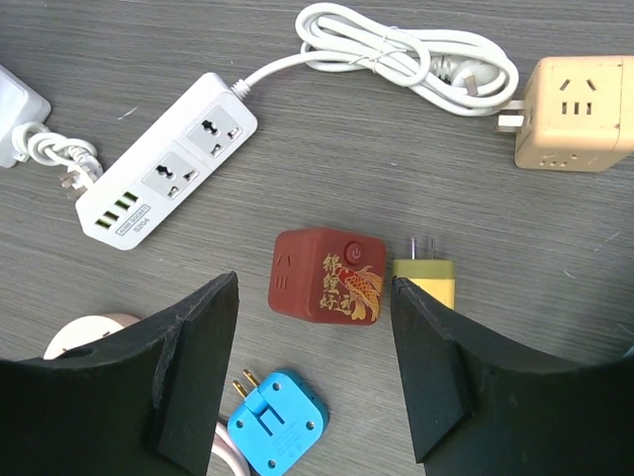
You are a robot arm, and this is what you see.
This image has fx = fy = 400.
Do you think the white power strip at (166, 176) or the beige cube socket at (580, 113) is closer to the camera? The closer one is the beige cube socket.
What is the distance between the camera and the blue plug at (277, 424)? It's 284mm away.
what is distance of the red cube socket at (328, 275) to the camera It's 233mm away.
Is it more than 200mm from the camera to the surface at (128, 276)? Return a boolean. True
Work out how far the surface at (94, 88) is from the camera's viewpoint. Looks like 387mm.
